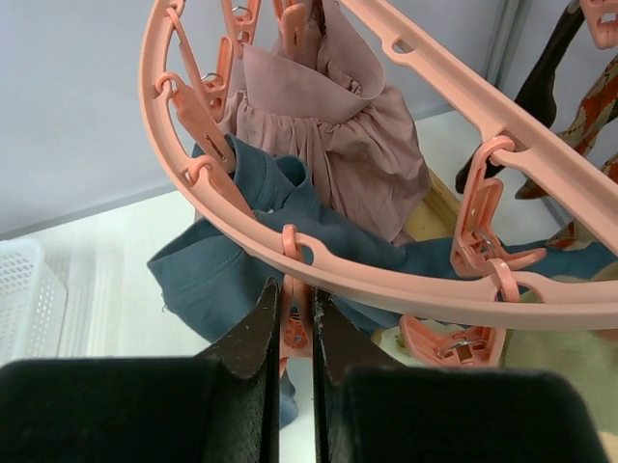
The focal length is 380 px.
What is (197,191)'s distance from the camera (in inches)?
5.56

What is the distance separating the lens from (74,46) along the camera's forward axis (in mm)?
473

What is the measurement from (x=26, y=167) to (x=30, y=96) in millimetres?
141

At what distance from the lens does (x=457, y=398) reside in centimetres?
3.3

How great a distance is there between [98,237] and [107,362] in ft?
2.321

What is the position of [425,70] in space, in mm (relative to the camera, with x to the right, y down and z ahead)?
(44, -62, 142)

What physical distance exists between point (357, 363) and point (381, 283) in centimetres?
4.1

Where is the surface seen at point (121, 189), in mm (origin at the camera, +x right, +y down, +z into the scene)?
(-341, -82, 683)

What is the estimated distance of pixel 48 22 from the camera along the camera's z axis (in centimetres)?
44.6

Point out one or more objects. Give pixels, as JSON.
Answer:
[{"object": "salmon-pink plastic clip", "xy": [294, 333]}]

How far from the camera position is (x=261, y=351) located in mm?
80

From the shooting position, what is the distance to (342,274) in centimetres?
11.7

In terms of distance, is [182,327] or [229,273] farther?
[182,327]

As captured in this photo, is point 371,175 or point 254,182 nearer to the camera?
point 254,182

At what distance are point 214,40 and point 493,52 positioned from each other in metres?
0.450

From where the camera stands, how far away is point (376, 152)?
345 mm

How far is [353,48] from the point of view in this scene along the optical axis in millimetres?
305

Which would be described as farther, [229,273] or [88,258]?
[88,258]
